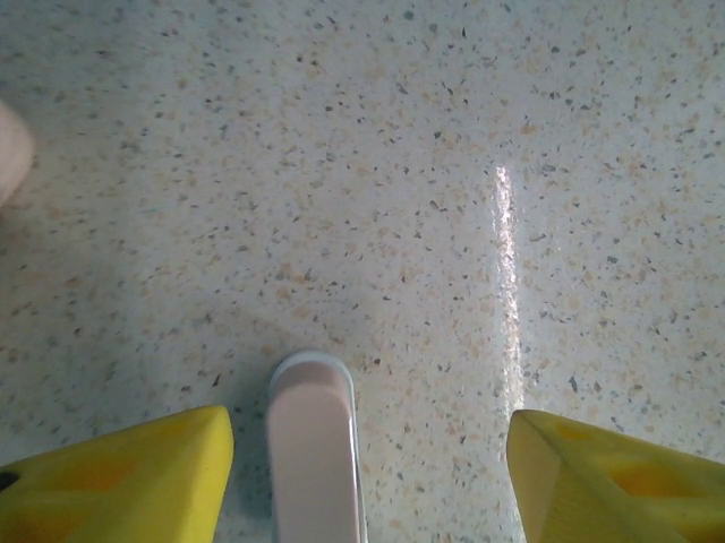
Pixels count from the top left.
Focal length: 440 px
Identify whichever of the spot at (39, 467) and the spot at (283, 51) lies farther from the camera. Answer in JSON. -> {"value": "spot at (283, 51)"}
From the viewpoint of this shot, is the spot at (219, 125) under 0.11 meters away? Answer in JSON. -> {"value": false}
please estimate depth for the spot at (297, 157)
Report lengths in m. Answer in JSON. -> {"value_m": 0.154}
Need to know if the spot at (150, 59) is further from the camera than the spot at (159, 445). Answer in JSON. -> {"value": true}
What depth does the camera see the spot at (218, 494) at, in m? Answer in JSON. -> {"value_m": 0.087}
